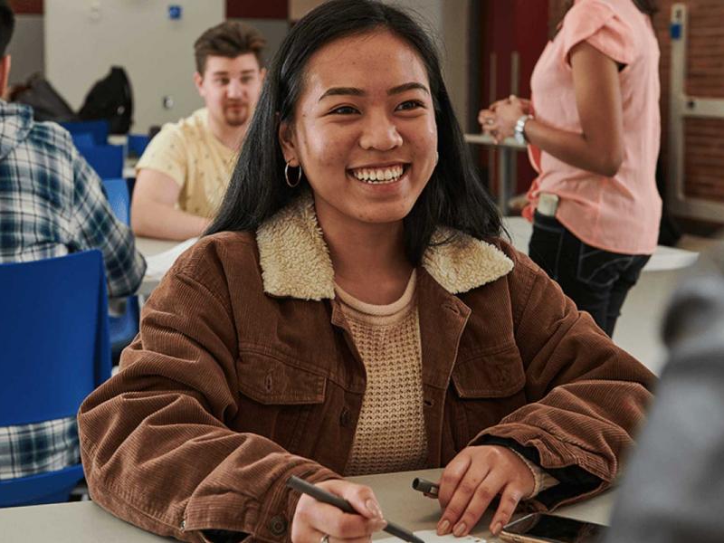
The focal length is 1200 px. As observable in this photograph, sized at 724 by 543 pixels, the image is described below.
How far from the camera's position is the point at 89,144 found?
5.90m

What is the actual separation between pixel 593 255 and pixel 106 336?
111 cm

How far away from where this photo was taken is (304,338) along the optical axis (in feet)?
5.10

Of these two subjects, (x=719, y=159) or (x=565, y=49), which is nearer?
(x=565, y=49)

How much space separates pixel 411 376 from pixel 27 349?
3.08ft

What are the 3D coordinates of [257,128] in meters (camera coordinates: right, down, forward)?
(-0.15, -0.20, 1.71)

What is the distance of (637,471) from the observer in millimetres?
352

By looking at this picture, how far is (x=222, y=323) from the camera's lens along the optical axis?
1507 mm

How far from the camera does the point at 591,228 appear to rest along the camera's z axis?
274 centimetres

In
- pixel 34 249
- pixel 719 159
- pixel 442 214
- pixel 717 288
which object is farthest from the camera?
pixel 719 159

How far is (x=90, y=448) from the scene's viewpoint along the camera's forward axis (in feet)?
4.57

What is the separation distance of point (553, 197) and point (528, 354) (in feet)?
3.92

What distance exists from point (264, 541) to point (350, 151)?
58cm

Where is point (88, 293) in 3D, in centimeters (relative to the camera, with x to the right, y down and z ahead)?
(-52, 4, 228)

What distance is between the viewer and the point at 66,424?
2.34 m

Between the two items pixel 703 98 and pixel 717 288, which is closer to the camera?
pixel 717 288

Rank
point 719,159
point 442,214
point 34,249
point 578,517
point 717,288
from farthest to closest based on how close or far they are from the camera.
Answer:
1. point 719,159
2. point 34,249
3. point 442,214
4. point 578,517
5. point 717,288

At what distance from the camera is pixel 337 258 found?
5.51ft

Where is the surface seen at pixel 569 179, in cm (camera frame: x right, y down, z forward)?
(48, -21, 279)

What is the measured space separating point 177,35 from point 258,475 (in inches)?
390

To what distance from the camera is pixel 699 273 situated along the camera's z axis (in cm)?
38

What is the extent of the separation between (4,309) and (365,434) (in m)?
0.90

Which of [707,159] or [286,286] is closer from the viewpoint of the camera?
[286,286]
